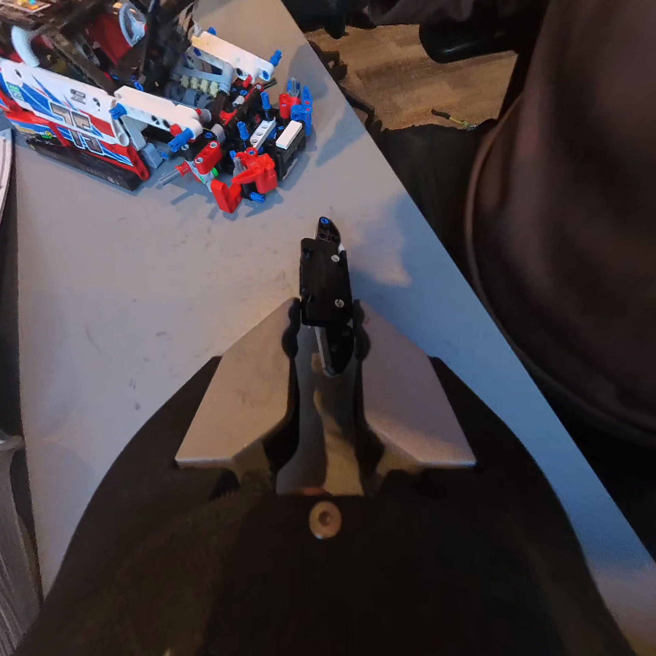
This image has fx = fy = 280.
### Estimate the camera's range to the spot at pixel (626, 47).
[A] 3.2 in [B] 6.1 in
B

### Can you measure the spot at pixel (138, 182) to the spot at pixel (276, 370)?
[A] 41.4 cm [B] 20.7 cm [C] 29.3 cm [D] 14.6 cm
B

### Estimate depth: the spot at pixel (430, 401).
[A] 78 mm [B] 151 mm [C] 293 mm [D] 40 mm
A

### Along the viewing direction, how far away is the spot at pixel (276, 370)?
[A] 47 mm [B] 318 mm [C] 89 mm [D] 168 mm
C

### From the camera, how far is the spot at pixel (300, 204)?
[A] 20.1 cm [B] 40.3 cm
A

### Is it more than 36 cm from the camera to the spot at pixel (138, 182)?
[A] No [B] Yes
A

